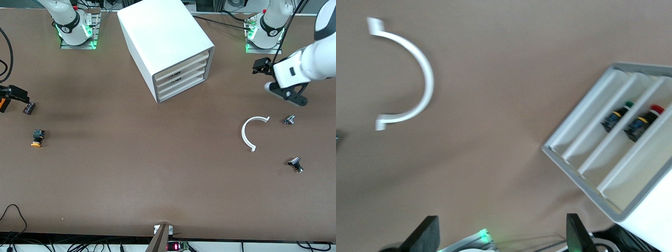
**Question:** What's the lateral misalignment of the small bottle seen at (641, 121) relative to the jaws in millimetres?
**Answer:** Right 248 mm

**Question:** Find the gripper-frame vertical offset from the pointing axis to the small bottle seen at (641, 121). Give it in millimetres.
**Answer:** Up 71 mm

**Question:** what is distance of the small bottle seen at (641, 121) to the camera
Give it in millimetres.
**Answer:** ~414 mm

